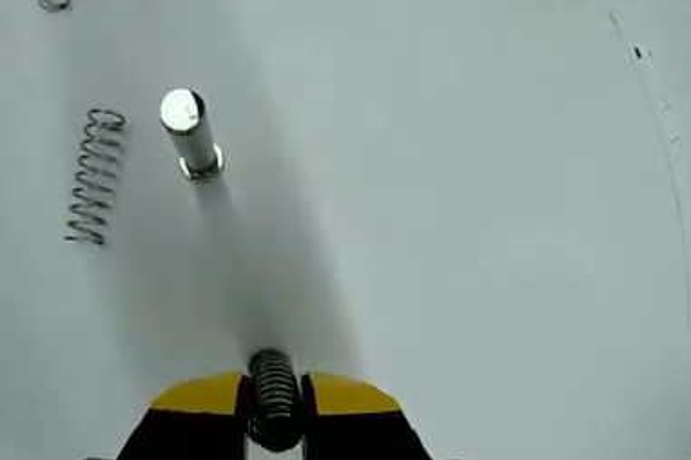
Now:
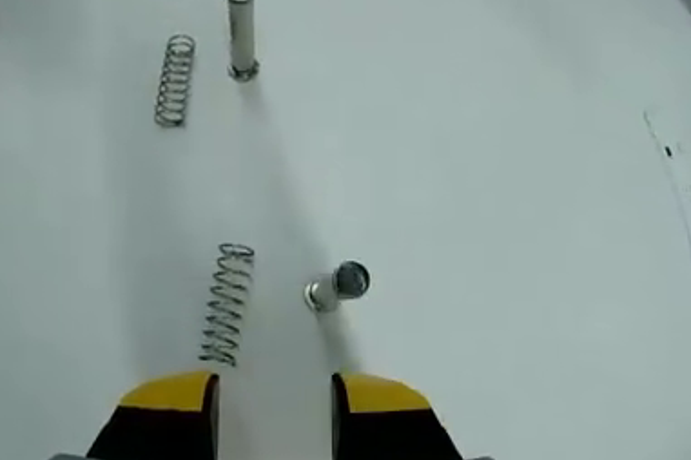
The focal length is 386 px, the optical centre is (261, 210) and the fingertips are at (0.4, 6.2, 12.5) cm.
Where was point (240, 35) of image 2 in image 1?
out of view
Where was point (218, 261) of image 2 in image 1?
[85, 129]
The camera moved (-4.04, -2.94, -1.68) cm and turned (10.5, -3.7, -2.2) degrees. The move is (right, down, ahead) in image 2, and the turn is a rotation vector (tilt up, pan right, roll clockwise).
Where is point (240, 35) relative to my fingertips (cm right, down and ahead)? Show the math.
Match in image 1: out of view, so can't triangulate
Depth by eye ~ 16.9 cm
Right of the camera ~ -1.0 cm
Down from the camera ~ -8.3 cm
Offset = (right, down, depth) - fingertips = (-1.0, -8.3, 16.9) - (0.4, 6.2, 12.5) = (-1.4, -14.5, 4.4) cm
Between the fingers? no
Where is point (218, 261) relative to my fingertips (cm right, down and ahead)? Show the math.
Match in image 1: (85, 129)
Lens distortion: too large to triangulate
Depth by eye ~ 17.1 cm
Right of the camera = (x - centre x) * depth / focal length = (218 - 261) * 17.1 / 386 = -1.9 cm
Down from the camera = (y - centre y) * depth / focal length = (261 - 210) * 17.1 / 386 = 2.3 cm
Offset = (right, down, depth) - fingertips = (-1.9, 2.3, 17.1) - (0.4, 6.2, 12.5) = (-2.3, -3.9, 4.6) cm
Between the fingers? no
